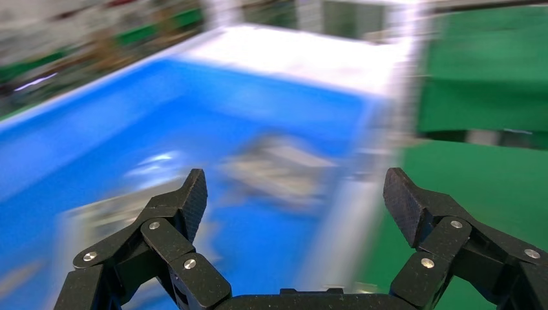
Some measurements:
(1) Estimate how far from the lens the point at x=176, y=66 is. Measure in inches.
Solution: ~17.2 in
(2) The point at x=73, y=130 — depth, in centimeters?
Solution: ~34.7 cm
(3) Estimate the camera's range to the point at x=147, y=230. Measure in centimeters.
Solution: ~10.4 cm
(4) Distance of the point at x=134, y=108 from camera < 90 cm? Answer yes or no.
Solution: Yes
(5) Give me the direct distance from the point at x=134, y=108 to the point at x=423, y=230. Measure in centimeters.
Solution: ~40.9 cm
